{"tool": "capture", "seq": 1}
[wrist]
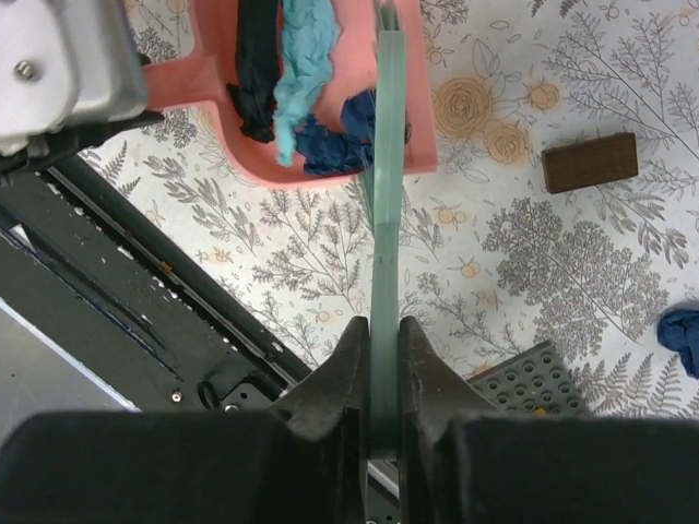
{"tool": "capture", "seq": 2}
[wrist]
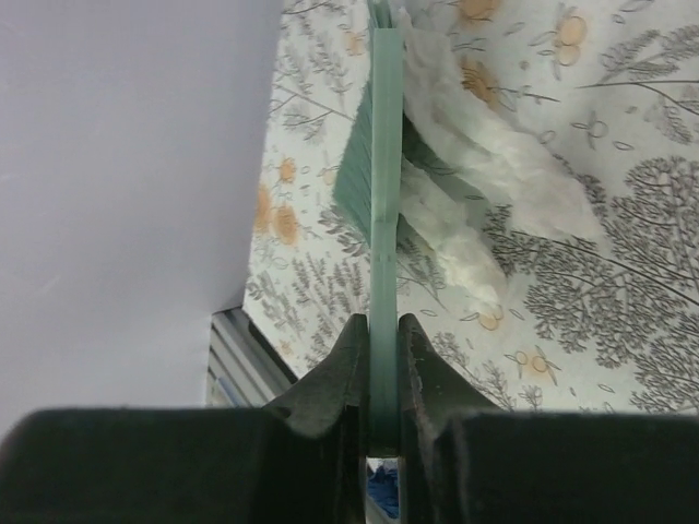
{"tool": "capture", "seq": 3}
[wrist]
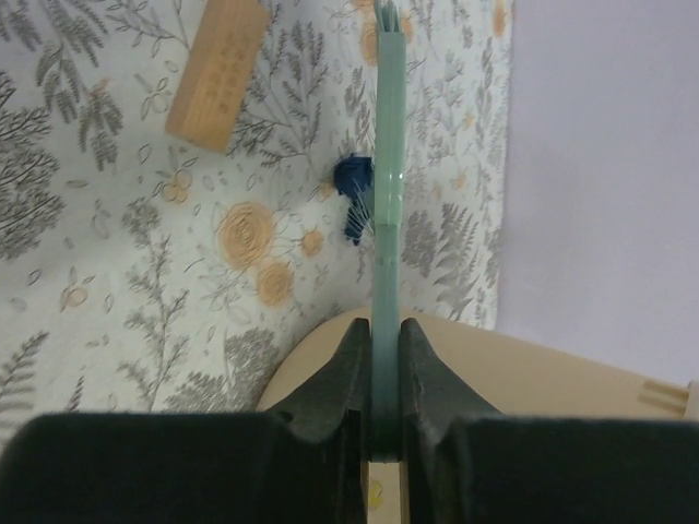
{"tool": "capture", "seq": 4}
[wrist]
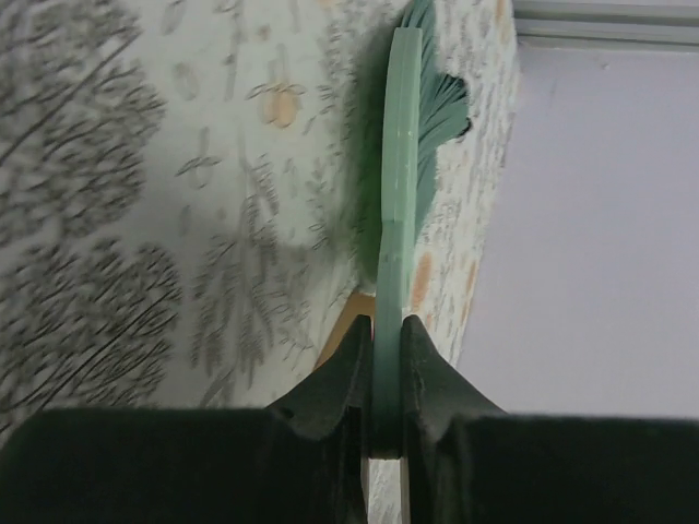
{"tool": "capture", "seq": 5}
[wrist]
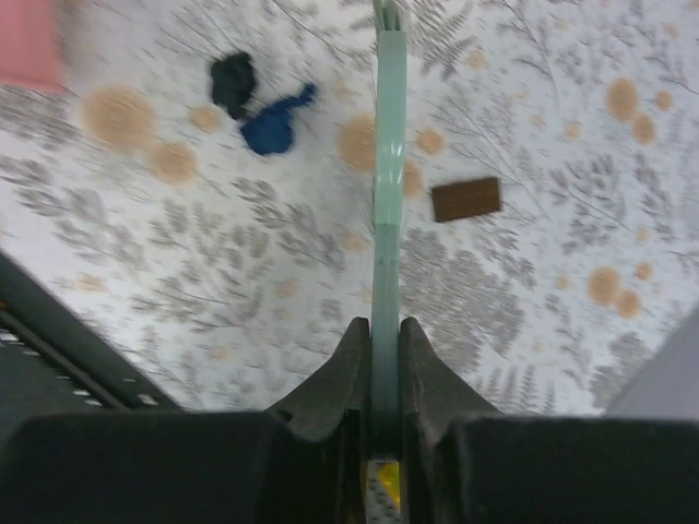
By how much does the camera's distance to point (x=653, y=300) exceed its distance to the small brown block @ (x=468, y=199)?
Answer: About 88 mm
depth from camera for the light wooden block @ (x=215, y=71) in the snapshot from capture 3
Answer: About 226 mm
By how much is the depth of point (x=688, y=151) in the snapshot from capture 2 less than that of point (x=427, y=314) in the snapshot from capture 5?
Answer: 263 mm
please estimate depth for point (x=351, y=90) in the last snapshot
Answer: About 364 mm
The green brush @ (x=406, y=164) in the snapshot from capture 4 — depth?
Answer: About 155 mm
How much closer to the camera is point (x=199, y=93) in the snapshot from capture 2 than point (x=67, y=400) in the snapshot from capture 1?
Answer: 111 mm
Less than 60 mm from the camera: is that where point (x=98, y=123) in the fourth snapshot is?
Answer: No
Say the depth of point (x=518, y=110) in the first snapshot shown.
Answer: About 320 mm
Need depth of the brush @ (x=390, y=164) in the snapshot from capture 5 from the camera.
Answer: About 153 mm
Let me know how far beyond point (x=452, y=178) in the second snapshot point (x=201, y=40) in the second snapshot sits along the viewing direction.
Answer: About 121 mm
